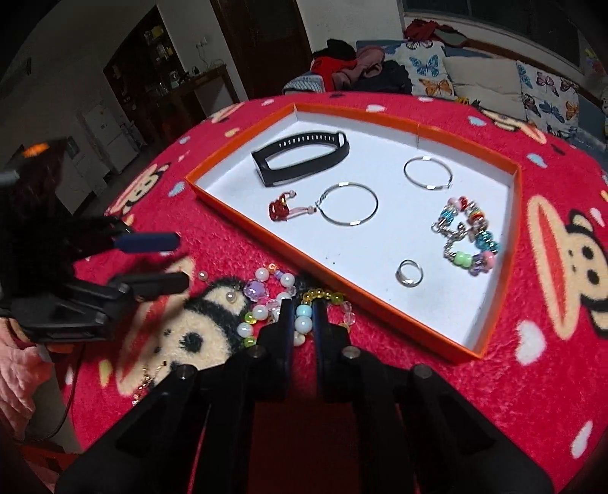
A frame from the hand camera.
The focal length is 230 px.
the spot at pixel 440,292 distance to camera = 5.1 in
farther from lens, the spot at pixel 393,404 or the spot at pixel 305,306 = the spot at pixel 305,306
the spot at pixel 403,404 distance to camera = 2.5 in
camera depth of the spot at pixel 279,333 = 3.9 in
the spot at pixel 121,231 depth value = 6.0 in
camera range to the spot at pixel 418,127 = 7.9 in
